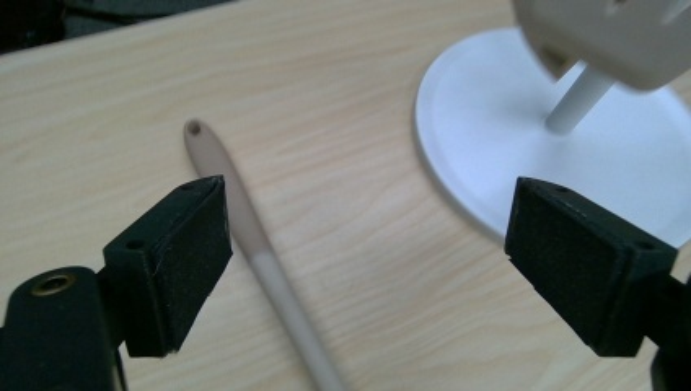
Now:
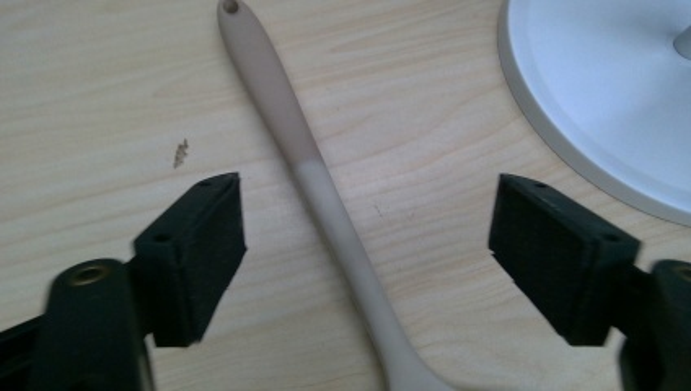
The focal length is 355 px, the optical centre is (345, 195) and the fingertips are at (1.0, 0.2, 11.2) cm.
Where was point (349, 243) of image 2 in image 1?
[296, 318]
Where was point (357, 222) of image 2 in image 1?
[305, 297]
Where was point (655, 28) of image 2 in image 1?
[530, 110]
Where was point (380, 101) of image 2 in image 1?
[319, 193]
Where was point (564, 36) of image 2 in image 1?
[461, 124]
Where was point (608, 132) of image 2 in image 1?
[501, 200]
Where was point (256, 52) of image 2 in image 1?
[215, 165]
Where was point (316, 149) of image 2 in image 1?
[267, 240]
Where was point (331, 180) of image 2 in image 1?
[280, 264]
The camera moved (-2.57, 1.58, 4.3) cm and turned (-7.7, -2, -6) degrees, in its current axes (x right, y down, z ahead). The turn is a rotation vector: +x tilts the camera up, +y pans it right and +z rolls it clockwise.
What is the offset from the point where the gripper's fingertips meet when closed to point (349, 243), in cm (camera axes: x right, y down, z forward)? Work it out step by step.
Same point in image 1: (296, 318)
Lens distortion: small
Without the rotation = (296, 318) rotated by (7.7, 2, 6) degrees = (300, 261)
Shift in x = 300 − 349 = -49 px
Pixels from centre = 300 − 345 = -45 px
Depth = (focal length × move right − pixels from centre × move ahead) ÷ shift = (355 × (-2.57) − (-45) × 4.3) ÷ (-49) = (-912.35 − (-193.5)) ÷ (-49) = -718.85 ÷ (-49) = 14.7 cm
Right of the camera = (x − centre x) × depth ÷ focal length = (349 − 345) × 14.7 ÷ 355 = 0.2 cm
Down from the camera = (y − centre y) × depth ÷ focal length = (243 − 195) × 14.7 ÷ 355 = 2.0 cm
From the fingertips = (right, down, depth) − fingertips = (0.2, 2.0, 14.7) − (1.0, 0.2, 11.2) = (-0.8, 1.8, 3.5) cm
Would closing now pinch that exact spot? no
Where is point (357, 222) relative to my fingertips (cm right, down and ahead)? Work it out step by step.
Same point in image 1: (305, 297)
Lens distortion: small
Without the rotation = (305, 297) rotated by (7.7, 2, 6) degrees = (311, 243)
Shift in x = 311 − 357 = -46 px
Pixels from centre = 311 − 345 = -34 px
Depth = (focal length × move right − pixels from centre × move ahead) ÷ shift = (355 × (-2.57) − (-34) × 4.3) ÷ (-46) = (-912.35 − (-146.2)) ÷ (-46) = -766.15 ÷ (-46) = 16.7 cm
Right of the camera = (x − centre x) × depth ÷ focal length = (357 − 345) × 16.7 ÷ 355 = 0.6 cm
Down from the camera = (y − centre y) × depth ÷ focal length = (222 − 195) × 16.7 ÷ 355 = 1.3 cm
From the fingertips = (right, down, depth) − fingertips = (0.6, 1.3, 16.7) − (1.0, 0.2, 11.2) = (-0.4, 1.1, 5.5) cm
Would closing now pinch that exact spot? no
